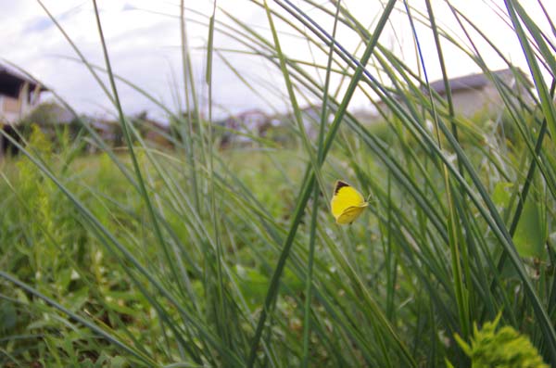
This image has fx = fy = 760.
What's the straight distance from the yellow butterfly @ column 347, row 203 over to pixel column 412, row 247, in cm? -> 12.4 cm.
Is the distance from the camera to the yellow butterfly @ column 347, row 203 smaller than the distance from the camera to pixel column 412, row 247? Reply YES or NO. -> YES.
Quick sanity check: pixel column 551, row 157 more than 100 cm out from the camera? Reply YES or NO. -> NO.
